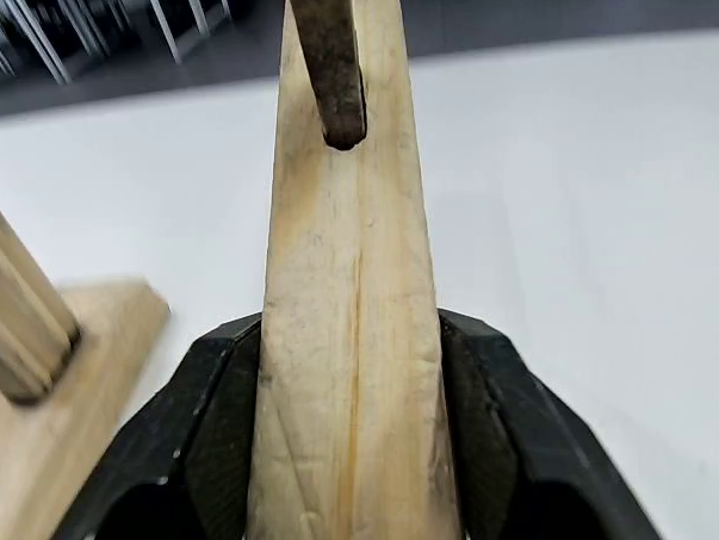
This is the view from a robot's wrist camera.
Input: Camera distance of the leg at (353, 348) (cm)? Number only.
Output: 7.6
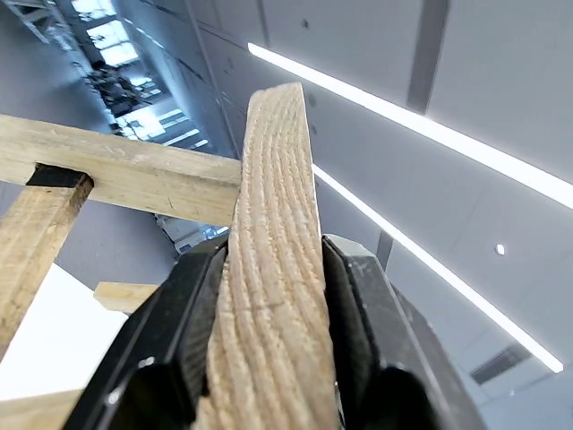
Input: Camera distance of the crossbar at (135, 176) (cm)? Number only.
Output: 12.5
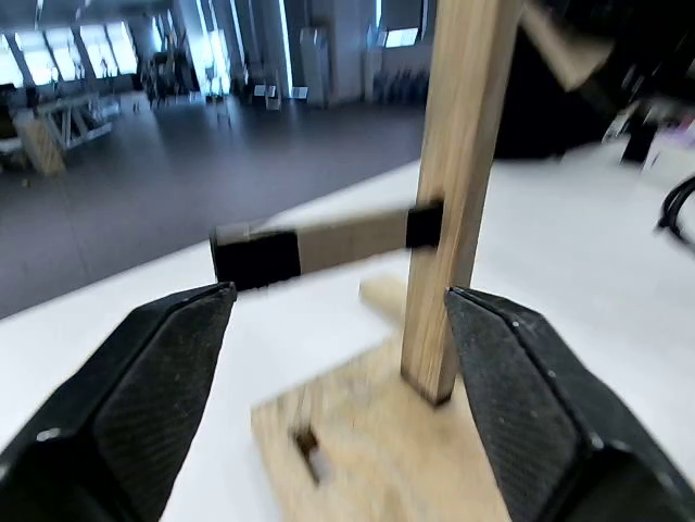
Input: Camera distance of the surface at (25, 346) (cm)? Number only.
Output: 31.9
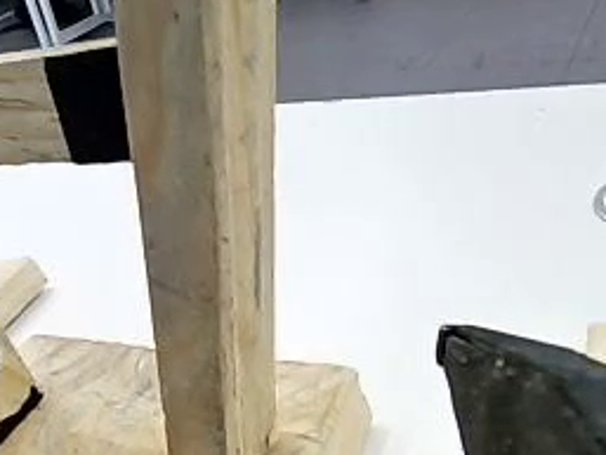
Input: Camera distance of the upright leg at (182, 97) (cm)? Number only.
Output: 12.6
